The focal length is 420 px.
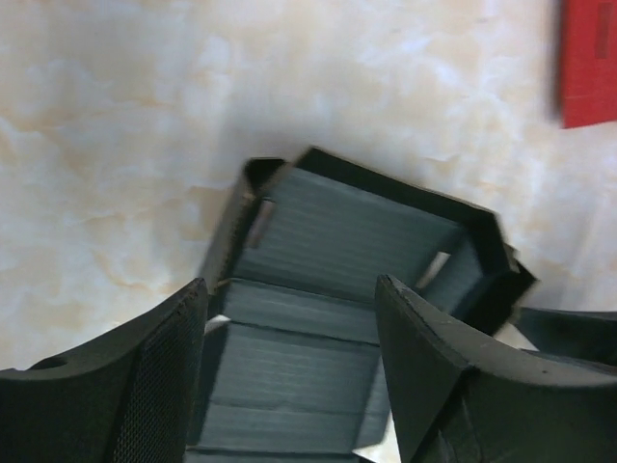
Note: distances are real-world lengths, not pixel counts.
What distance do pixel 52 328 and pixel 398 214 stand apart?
19.6cm

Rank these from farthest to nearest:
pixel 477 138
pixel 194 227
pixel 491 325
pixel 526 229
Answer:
pixel 526 229
pixel 477 138
pixel 491 325
pixel 194 227

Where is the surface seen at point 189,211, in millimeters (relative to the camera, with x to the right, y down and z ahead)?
(-64, -11, 222)

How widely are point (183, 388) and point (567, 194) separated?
1.086 feet

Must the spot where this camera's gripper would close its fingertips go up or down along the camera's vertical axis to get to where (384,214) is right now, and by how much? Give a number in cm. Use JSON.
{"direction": "up", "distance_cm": 2.9}

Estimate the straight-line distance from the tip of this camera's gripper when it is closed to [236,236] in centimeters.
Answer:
7.8

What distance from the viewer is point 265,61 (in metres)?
0.220

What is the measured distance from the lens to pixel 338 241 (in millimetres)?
244

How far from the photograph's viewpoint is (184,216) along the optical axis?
22.1 centimetres

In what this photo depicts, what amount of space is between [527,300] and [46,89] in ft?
1.167

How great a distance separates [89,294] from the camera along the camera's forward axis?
0.692 feet

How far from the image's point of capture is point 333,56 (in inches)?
9.22

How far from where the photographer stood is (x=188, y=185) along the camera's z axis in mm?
219

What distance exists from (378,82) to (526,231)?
0.171 meters

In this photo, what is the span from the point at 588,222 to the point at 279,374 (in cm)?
28.1

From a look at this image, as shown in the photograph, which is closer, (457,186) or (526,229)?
(457,186)

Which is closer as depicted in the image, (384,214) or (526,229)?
(384,214)

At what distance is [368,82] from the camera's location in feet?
0.806

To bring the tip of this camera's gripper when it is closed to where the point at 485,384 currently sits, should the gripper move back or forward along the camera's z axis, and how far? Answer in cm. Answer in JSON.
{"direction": "back", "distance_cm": 8.5}

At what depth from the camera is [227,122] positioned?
0.219 m

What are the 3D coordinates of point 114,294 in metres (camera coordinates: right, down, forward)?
(-0.103, 0.033, 0.216)

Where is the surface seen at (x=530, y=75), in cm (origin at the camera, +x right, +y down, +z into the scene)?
(15.4, -10.8, 29.2)

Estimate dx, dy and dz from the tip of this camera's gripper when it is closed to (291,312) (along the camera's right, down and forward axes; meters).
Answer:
(-0.005, 0.030, 0.107)

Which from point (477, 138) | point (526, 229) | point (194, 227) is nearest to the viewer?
point (194, 227)

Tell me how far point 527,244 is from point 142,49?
0.297 metres

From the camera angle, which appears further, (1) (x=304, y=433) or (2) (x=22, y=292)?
(1) (x=304, y=433)

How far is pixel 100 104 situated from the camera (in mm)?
195
